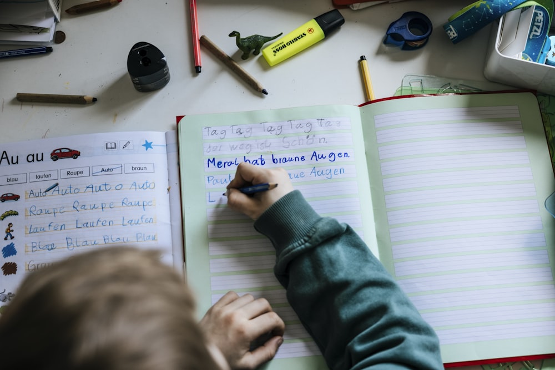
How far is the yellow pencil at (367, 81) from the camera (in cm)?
79.3
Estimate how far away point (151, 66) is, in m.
0.75
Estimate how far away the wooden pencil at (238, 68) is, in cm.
79.8
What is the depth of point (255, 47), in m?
0.79
